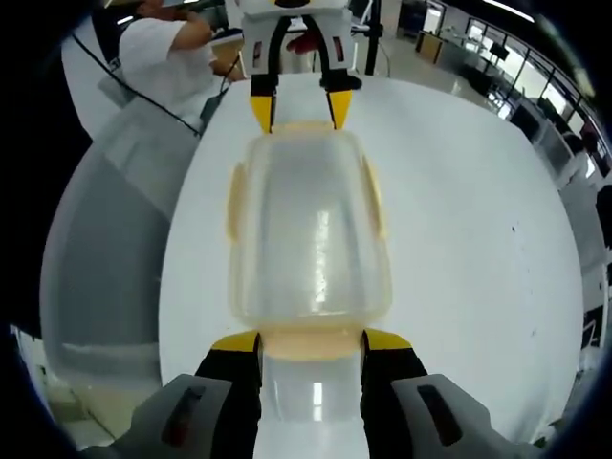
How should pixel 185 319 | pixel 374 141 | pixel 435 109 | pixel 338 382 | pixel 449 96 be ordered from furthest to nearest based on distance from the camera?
pixel 449 96 > pixel 435 109 > pixel 374 141 > pixel 185 319 > pixel 338 382

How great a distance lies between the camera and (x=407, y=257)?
22.6 centimetres

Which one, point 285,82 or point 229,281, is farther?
point 285,82

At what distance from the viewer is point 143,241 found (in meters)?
0.22

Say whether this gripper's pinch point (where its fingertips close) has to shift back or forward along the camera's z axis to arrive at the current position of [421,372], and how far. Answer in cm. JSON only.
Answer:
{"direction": "back", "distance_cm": 6.9}

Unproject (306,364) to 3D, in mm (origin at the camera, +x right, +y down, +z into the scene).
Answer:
(-3, 137, 183)

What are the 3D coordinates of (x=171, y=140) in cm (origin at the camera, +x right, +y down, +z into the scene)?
(-26.0, -18.0, 28.7)

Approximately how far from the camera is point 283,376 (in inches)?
7.01

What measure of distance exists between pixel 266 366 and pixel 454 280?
0.828 ft

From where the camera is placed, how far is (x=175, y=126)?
29.4 cm

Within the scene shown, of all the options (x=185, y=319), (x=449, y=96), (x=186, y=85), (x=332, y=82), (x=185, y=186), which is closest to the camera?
(x=332, y=82)

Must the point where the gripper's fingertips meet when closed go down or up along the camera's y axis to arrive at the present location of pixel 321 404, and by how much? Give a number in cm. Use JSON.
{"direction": "down", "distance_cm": 12.8}

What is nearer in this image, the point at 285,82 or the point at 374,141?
the point at 374,141

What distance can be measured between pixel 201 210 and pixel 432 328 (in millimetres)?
341

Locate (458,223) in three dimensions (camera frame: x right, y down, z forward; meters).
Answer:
(0.223, -0.018, 0.242)

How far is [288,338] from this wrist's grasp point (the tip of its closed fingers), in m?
0.03

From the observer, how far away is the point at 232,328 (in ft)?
0.65

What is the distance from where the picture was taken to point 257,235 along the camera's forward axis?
0.20 meters

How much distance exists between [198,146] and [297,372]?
0.40 meters

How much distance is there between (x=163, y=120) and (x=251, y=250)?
0.33 metres

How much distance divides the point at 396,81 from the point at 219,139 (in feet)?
1.68

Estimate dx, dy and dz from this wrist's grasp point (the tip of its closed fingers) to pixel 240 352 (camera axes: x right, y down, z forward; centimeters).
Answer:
(-4.4, 0.0, -4.7)

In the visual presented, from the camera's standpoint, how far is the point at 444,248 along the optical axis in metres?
0.23

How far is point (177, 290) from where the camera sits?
215 mm

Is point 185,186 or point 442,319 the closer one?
point 442,319

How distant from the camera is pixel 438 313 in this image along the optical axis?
196 millimetres

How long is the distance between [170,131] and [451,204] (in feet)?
1.68
